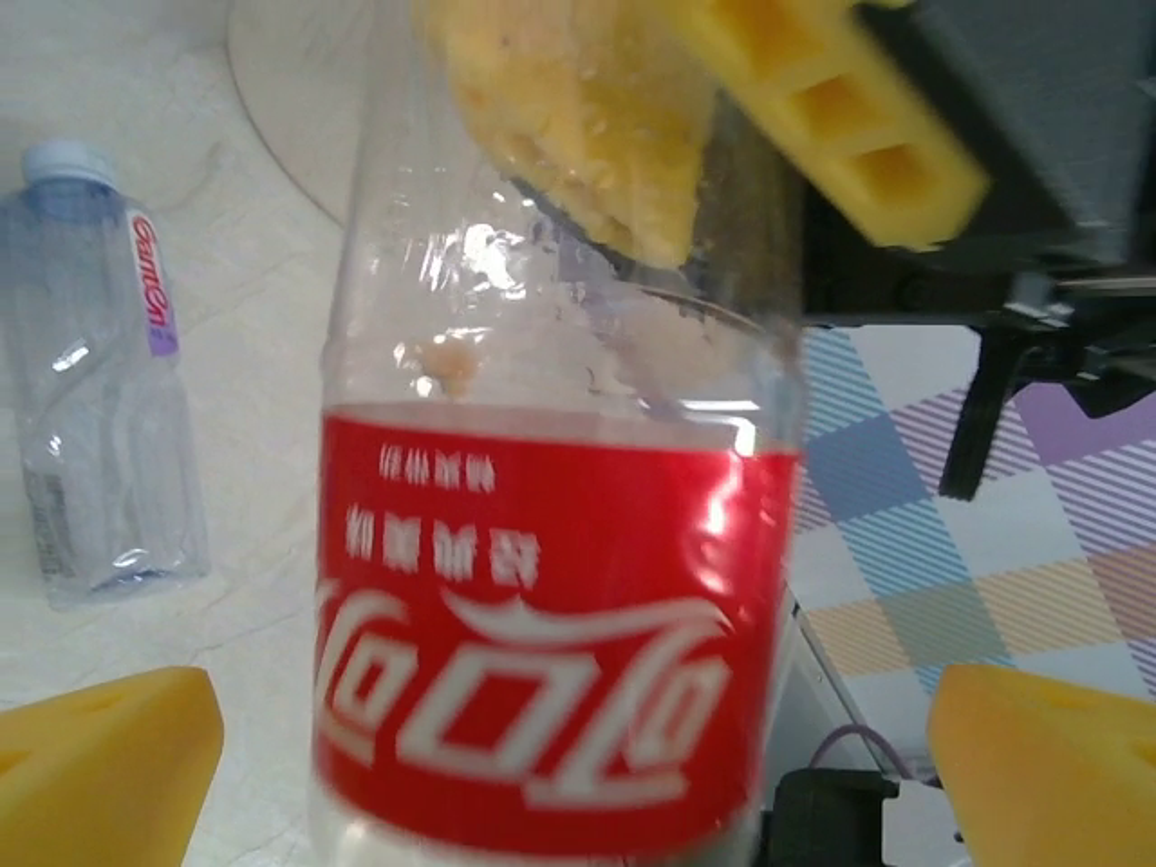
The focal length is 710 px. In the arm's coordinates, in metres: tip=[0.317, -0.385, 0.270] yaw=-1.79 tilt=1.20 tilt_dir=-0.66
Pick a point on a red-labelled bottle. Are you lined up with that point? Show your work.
Red-labelled bottle: pixel (540, 615)
Spot straight below the gripper: (573, 704)
Error right in the image ≈ -0.020 m
Error up in the image ≈ 0.004 m
Image right, in the arm's axes = (cos(yaw), sin(yaw)) = (cos(-1.79), sin(-1.79)) = (-0.217, -0.976)
Image up, in the arm's axes = (-sin(yaw), cos(yaw)) = (0.976, -0.217)
Move = error right × image right + error up × image up = -0.020 × (-0.217, -0.976) + 0.004 × (0.976, -0.217) = (0.008, 0.019) m
Goal = tip + move = (0.317, -0.385) + (0.008, 0.019) = (0.325, -0.366) m
Distance to move = √(0.008² + 0.019²) = 0.021 m
Lined up (within 0.02 m)? 0.021 ≥ 0.02, so no
